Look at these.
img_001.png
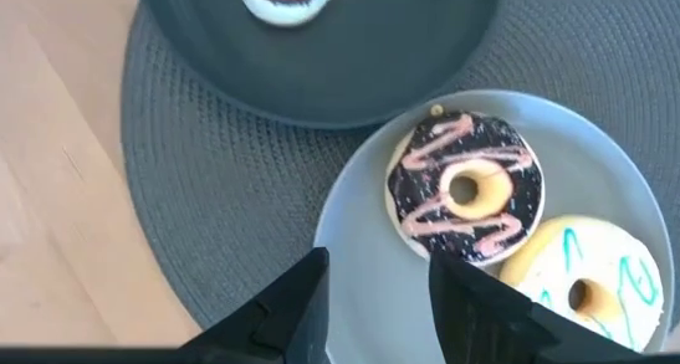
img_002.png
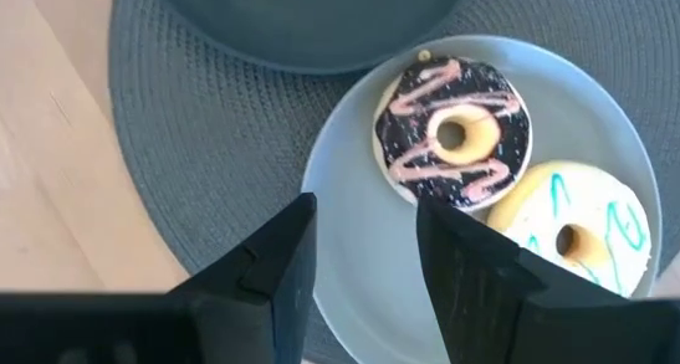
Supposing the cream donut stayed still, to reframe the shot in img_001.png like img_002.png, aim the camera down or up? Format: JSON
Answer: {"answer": "down"}
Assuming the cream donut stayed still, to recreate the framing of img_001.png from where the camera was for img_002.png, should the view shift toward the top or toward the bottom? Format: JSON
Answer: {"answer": "toward the top"}
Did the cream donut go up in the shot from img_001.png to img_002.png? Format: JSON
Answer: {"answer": "yes"}
